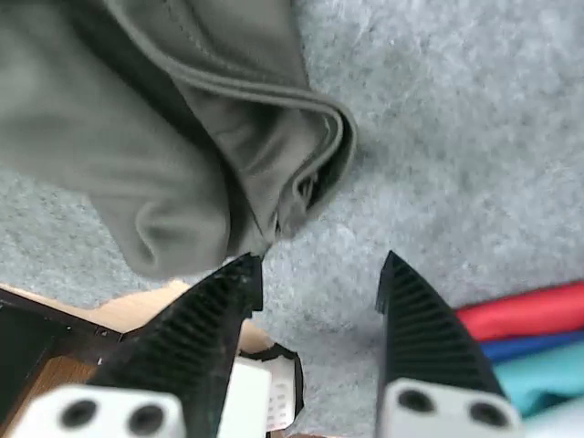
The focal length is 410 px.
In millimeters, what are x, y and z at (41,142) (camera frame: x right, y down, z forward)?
(-65, -18, 110)

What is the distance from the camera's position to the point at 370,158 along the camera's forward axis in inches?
6.21

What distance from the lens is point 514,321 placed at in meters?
0.19

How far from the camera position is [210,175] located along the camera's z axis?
132mm

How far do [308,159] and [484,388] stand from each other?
9.6 cm

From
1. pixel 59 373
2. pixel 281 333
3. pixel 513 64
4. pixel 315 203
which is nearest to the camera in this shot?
pixel 513 64

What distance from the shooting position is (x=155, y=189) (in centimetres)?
12.4

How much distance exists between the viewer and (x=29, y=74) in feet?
0.33

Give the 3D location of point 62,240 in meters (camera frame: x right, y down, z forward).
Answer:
(-0.109, 0.014, 0.202)

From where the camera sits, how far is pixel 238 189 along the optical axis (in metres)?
0.16

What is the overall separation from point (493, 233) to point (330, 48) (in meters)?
0.10

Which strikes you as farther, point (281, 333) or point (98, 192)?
point (281, 333)

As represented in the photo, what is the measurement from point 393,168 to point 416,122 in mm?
20

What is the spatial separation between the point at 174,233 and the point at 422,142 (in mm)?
93

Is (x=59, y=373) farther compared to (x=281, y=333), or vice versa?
(x=59, y=373)

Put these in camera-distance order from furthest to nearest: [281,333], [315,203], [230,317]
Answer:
1. [281,333]
2. [315,203]
3. [230,317]

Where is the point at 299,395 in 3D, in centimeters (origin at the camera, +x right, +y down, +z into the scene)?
(0.7, 10.5, 23.8)

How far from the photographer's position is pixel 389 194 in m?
0.17

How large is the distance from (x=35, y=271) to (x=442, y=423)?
0.701 feet

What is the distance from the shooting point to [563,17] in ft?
0.41

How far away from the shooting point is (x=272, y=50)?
13.1 centimetres

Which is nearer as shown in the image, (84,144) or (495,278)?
(84,144)

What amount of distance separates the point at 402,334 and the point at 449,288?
0.11 metres
